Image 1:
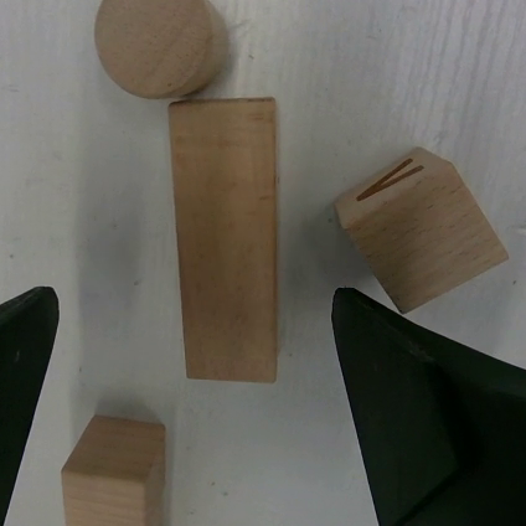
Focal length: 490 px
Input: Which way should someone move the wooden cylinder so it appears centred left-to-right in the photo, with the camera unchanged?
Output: right
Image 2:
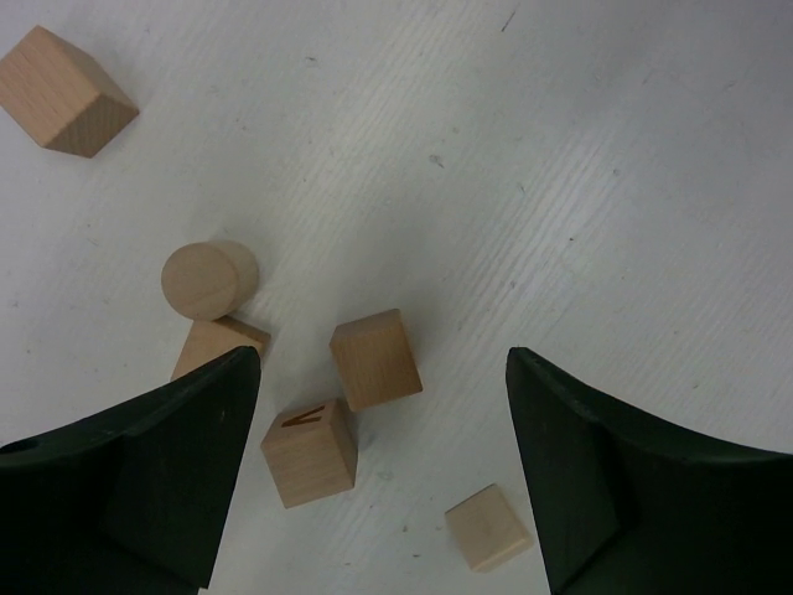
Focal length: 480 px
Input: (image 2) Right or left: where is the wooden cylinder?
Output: left
